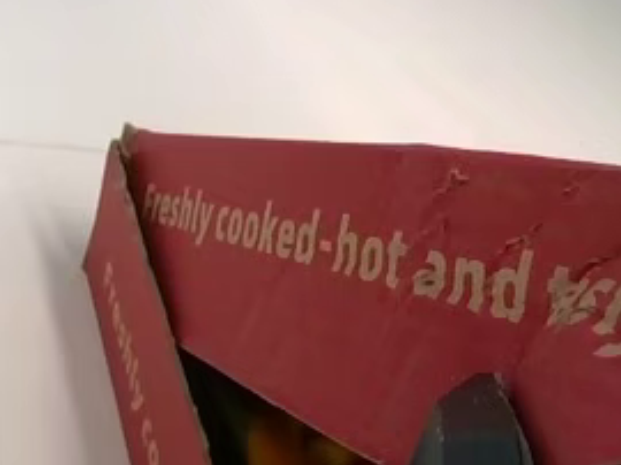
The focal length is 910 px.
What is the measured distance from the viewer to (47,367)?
222 mm

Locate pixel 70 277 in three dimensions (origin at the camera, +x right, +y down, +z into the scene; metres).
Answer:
(-0.062, 0.012, 0.249)

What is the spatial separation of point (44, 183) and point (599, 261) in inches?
8.58

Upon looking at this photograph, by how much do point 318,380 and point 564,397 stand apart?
0.060 metres

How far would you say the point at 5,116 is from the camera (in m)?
0.294

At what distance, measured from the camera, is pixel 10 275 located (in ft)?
0.791

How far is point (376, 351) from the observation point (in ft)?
0.388

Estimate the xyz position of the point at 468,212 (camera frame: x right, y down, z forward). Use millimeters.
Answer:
(19, -2, 108)

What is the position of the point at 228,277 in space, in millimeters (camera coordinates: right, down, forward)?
(-14, 8, 169)

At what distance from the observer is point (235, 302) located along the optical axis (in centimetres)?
16.5

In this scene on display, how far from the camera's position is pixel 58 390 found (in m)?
0.218

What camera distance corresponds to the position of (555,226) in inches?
3.68

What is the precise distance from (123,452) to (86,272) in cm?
5.8

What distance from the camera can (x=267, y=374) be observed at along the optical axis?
0.147 metres

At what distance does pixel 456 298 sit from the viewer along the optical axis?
0.345 ft

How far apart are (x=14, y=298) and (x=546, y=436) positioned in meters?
0.188
